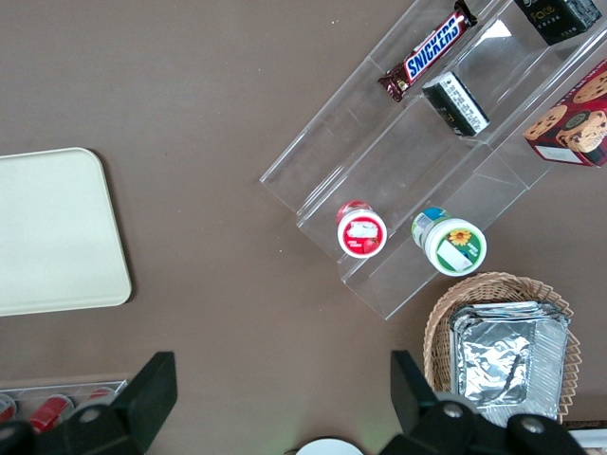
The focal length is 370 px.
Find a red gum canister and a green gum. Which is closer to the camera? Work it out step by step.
Red gum canister: at (361, 229), depth ≈ 40.8 cm
Green gum: at (451, 243), depth ≈ 34.9 cm
Compare the depths: 34.9 < 40.8
Answer: green gum
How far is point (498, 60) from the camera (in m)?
0.500
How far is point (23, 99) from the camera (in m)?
0.551
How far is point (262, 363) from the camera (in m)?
0.651
